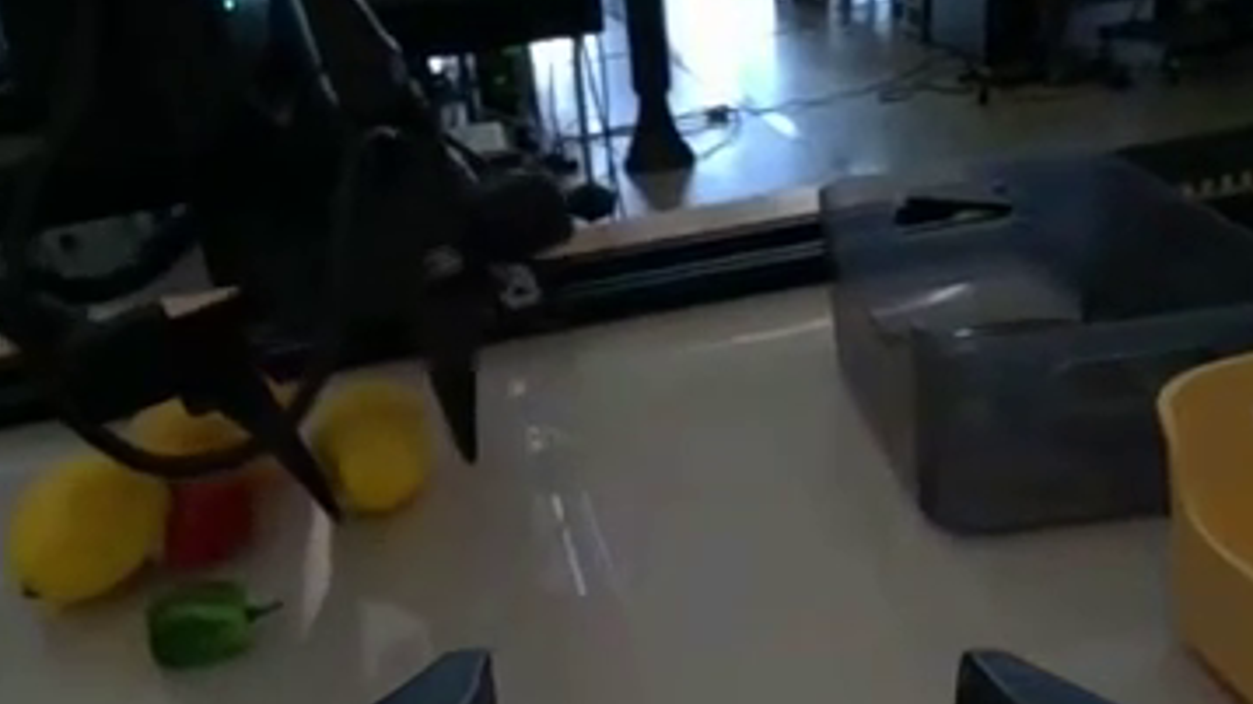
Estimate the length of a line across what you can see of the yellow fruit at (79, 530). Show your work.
Physical size: about 4.9 cm
Edge pixels: (17, 504), (146, 559)
Size in pixels = sqrt((146 - 17)^2 + (559 - 504)^2) = 140 px
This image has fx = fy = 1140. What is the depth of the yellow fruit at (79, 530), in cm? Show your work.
Distance from the camera = focal length * physical size / size in pixels = 1140 * 4.9 / 140 = 39.9 cm
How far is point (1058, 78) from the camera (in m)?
3.863
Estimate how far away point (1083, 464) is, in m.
0.389
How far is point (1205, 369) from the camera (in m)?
0.328
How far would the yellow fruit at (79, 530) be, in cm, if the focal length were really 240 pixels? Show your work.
Distance from the camera = focal length * physical size / size in pixels = 240 * 4.9 / 140 = 8.4 cm
